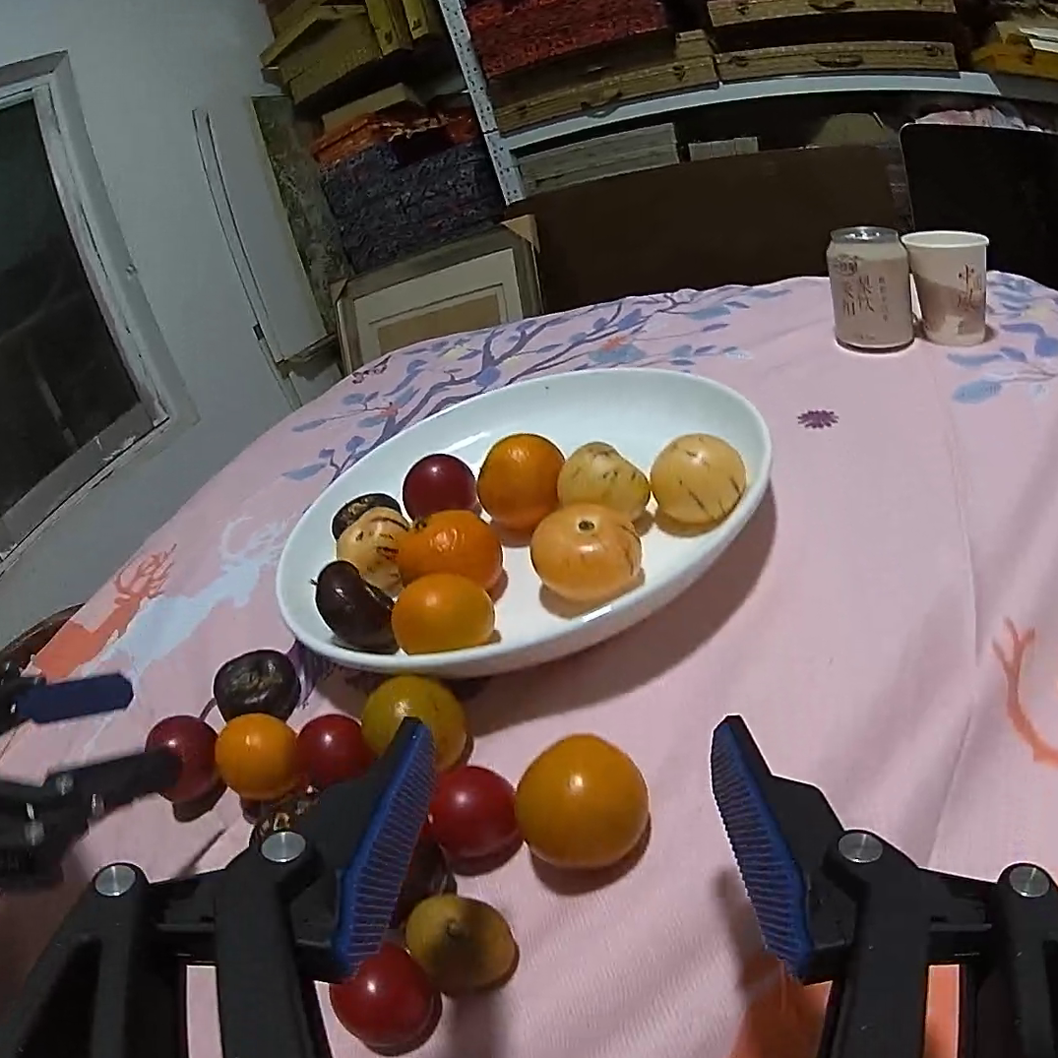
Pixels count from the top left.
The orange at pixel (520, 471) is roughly 0.039 m across.
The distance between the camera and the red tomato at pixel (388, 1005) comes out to 0.121 m.
